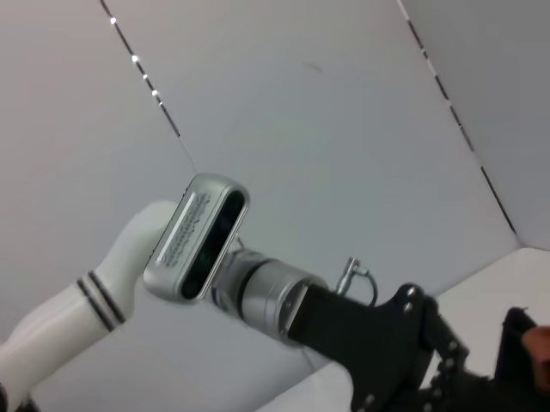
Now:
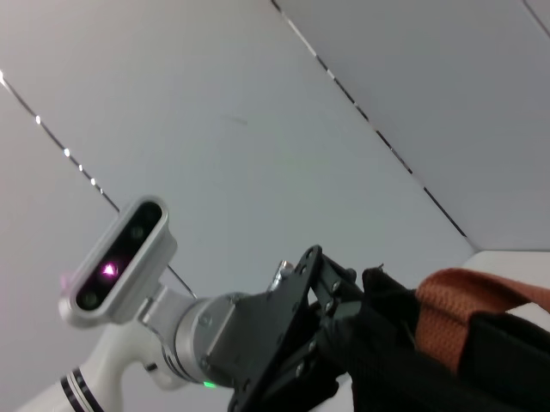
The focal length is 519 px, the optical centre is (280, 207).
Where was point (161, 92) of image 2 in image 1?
[239, 24]
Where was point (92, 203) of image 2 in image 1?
[152, 123]
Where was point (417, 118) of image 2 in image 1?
[495, 100]
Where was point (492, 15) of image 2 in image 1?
out of view
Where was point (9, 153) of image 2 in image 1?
[82, 57]
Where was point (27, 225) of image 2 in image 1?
[89, 132]
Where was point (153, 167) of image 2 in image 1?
[217, 99]
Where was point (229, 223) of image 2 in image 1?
[280, 169]
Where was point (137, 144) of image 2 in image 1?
[206, 73]
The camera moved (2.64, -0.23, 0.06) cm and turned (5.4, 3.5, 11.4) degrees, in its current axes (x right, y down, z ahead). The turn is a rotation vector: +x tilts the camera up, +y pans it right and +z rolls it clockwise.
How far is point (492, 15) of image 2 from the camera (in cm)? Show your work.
Match in image 1: out of view, so can't triangulate
Depth ~ 51.8 cm
